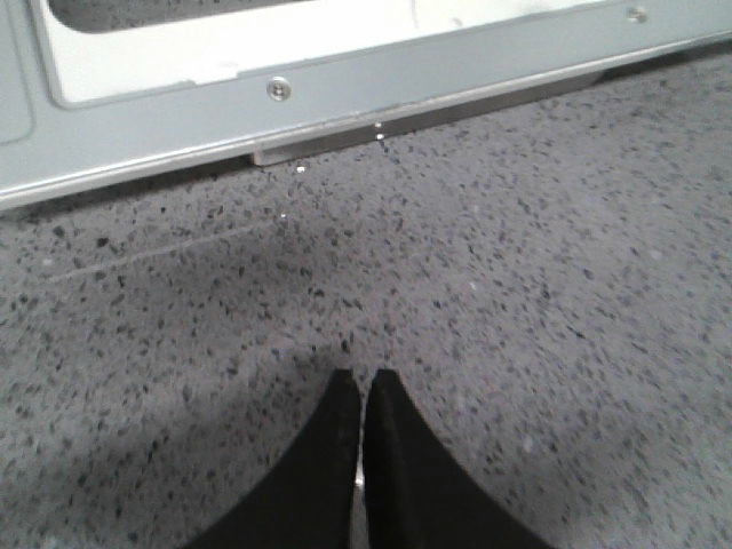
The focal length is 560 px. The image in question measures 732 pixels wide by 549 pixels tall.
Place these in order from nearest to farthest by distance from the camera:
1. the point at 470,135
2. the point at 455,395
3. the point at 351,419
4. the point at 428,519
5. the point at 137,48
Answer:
the point at 428,519
the point at 351,419
the point at 137,48
the point at 455,395
the point at 470,135

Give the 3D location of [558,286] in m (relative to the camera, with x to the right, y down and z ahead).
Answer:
(0.063, 0.011, 0.186)

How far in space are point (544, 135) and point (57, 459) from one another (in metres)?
0.18

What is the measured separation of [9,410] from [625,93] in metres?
0.23

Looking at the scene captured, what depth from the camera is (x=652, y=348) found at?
185mm

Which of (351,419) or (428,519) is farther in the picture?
(351,419)

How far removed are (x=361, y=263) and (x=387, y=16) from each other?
74 mm

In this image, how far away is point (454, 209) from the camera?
0.19 m

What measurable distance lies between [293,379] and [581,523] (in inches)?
3.68

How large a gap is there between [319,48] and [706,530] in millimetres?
182

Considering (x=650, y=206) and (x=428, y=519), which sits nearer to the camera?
(x=428, y=519)

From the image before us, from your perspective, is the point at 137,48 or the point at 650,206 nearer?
the point at 137,48

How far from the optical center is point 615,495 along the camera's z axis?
0.17 metres

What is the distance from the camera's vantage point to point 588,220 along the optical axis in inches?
7.68

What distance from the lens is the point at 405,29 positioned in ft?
0.54

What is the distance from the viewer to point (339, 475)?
0.247 feet

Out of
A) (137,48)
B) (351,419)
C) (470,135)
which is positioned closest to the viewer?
(351,419)

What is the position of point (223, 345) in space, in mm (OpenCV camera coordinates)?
(-42, 27, 164)

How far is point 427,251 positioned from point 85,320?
103 millimetres

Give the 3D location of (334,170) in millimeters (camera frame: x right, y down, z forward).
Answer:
(-11, -27, 185)

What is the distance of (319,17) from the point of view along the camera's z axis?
16.2 centimetres

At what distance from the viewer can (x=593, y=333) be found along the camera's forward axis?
183 mm

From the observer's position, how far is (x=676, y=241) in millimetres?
198
